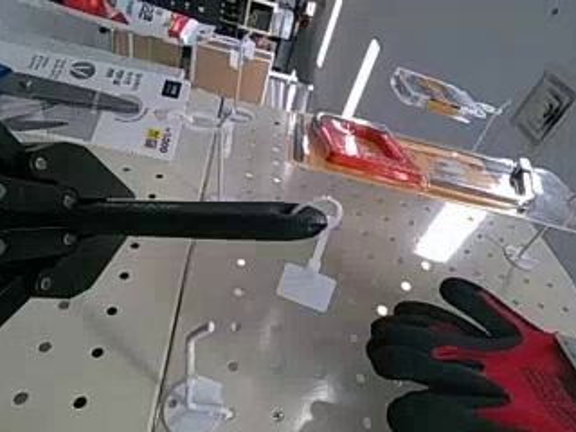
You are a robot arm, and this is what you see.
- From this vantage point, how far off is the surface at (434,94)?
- I'd say 44.3 centimetres.
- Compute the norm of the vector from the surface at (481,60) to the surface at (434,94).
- Around 211.3 centimetres, point to point.
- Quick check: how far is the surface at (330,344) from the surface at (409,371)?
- My estimate is 10.3 centimetres.
